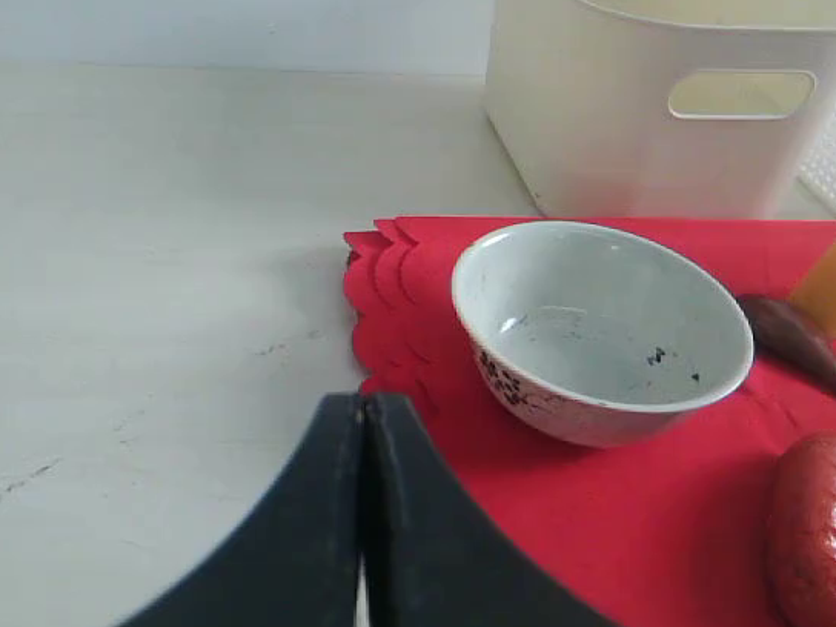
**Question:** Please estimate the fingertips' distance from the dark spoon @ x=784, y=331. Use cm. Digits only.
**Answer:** 32.8

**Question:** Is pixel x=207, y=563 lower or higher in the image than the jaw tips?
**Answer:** lower

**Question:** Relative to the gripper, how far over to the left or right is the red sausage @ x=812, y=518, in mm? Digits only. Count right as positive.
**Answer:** +159

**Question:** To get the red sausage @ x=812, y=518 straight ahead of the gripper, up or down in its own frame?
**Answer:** down

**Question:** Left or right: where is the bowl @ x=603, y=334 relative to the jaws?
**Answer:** right

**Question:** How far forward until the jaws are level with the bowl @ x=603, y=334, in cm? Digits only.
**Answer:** 23.1

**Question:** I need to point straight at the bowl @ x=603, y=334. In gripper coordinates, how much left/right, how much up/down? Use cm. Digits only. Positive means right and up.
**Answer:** +11.6, -9.8

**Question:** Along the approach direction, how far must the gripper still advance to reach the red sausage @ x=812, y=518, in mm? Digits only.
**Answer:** 121

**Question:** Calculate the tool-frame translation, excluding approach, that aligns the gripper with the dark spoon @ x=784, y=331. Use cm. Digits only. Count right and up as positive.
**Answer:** +20.5, -9.8

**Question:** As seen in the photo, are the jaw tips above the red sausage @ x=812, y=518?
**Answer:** yes

